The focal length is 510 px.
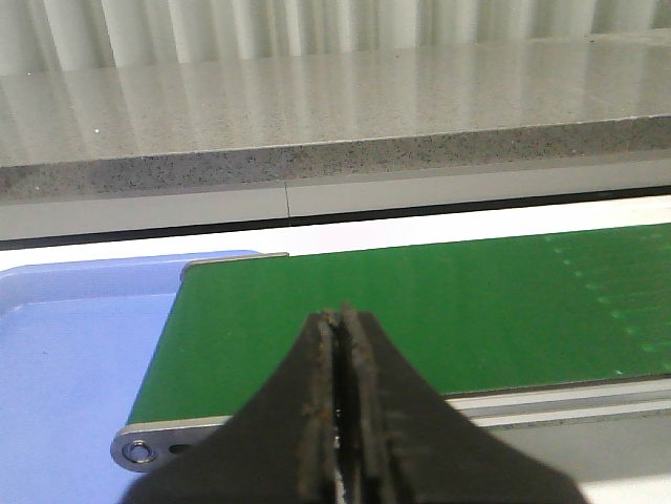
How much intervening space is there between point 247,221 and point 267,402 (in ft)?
1.685

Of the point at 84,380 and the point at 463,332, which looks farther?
the point at 84,380

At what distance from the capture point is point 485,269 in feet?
1.136

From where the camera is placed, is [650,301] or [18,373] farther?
[18,373]

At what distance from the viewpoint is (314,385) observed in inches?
3.14

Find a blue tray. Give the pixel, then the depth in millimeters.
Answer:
(63,348), 404 millimeters

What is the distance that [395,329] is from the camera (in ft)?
0.974

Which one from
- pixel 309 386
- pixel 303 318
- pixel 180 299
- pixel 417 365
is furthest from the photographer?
pixel 180 299

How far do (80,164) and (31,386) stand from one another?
24.4cm

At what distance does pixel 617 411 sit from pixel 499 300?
0.277ft

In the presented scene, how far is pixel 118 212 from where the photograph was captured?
0.563m

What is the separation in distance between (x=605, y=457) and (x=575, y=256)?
0.126m

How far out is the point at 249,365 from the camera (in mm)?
280

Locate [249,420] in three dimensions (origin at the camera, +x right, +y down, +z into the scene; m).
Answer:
(-0.012, 0.026, 0.071)

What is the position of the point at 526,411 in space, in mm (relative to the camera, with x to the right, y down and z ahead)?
(94, 90, 255)

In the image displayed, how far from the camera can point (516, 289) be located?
0.324 m

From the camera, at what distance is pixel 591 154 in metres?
0.559

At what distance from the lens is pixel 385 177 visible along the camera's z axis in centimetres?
56.3
